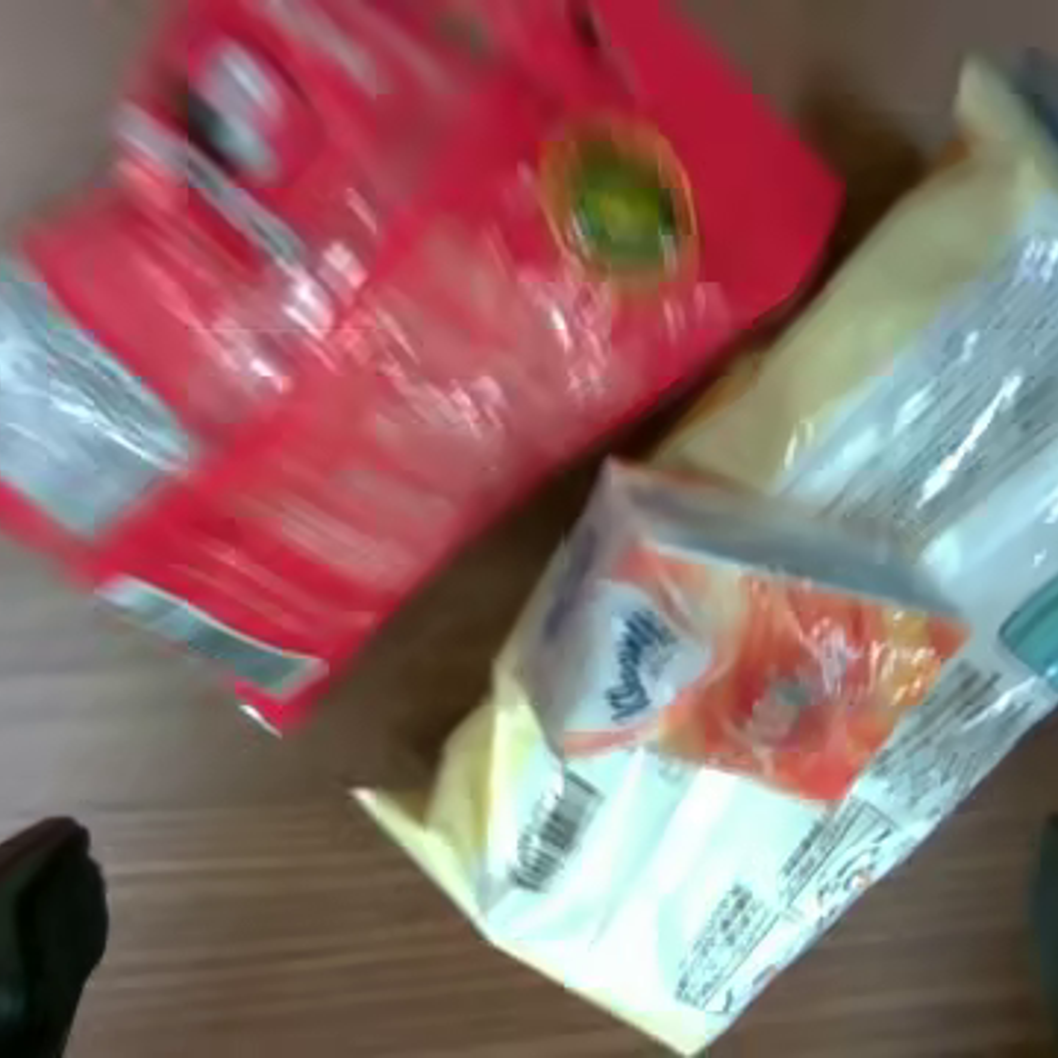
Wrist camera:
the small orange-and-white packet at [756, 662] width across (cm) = 5.2
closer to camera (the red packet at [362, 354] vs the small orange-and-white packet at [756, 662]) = red packet
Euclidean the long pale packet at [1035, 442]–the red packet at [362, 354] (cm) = 13.1
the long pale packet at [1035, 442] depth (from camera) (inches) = 7.4
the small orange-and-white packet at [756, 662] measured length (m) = 0.076
